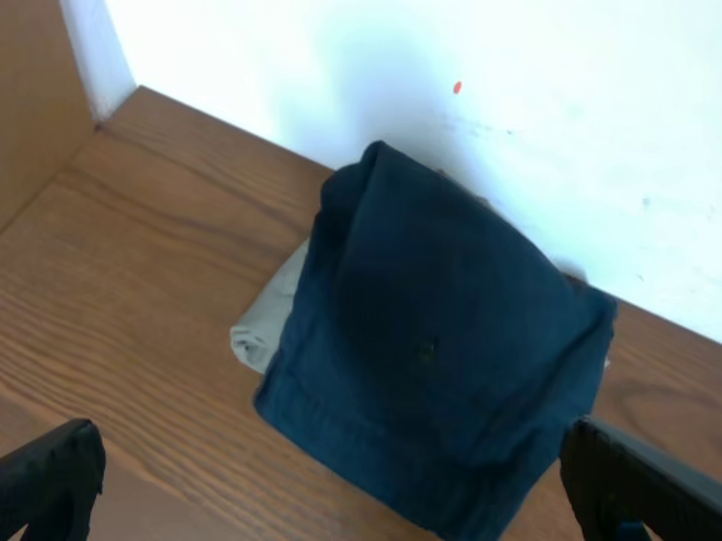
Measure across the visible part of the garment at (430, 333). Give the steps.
Actual size ≈ 24.9 cm
Endpoints: (335, 470), (508, 224)
Apparent size = √((508 − 335)² + (470 − 224)²) = 301 px
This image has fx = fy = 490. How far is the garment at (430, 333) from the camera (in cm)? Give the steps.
Depth = focal length × actual size ÷ apparent size = 490 × 24.9 ÷ 301 = 40.5 cm
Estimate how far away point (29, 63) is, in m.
0.42
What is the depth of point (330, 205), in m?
0.44
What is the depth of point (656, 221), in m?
0.40
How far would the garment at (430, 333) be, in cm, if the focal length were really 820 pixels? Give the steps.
Depth = focal length × actual size ÷ apparent size = 820 × 24.9 ÷ 301 = 67.8 cm
